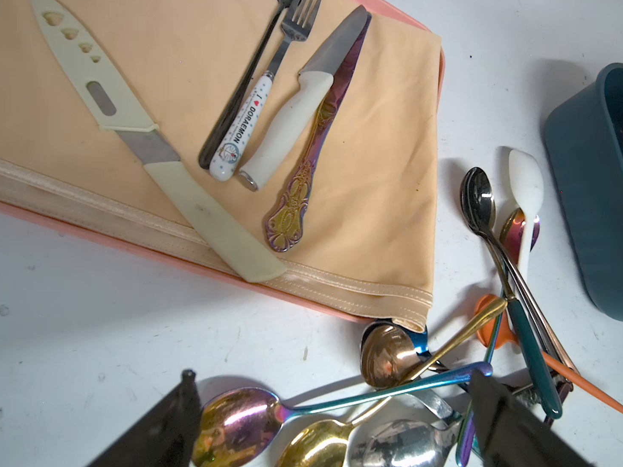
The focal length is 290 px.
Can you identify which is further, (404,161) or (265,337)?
(404,161)

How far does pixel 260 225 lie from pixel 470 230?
7.38 inches

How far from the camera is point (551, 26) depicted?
0.342 m

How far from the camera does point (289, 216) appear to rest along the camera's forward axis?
207mm

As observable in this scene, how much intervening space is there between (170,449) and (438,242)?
223mm

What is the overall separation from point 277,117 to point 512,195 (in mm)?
242

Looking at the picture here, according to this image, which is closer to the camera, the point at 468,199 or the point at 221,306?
the point at 221,306

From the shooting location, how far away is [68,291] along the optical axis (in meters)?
0.179

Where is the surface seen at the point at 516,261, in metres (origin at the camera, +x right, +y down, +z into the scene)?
(0.187, 0.023, 0.247)

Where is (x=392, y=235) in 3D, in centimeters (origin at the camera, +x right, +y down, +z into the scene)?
(6.3, 0.1, 21.5)

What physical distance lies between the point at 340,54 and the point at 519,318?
0.838ft

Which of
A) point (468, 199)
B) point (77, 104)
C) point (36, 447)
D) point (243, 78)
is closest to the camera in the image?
point (36, 447)

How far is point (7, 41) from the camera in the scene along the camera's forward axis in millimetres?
189

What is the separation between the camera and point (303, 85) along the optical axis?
0.225 metres

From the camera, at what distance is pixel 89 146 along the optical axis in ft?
0.618

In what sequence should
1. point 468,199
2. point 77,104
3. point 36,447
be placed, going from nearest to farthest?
point 36,447 < point 77,104 < point 468,199

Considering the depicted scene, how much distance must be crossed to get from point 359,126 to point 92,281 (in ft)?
0.690

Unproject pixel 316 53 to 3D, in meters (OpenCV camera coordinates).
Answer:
(0.005, -0.143, 0.240)

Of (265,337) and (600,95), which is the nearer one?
(265,337)

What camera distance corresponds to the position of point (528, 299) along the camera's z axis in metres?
0.240

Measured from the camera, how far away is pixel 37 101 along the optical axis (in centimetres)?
18.7

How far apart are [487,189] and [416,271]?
12.1 centimetres

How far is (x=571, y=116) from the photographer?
26.3 cm
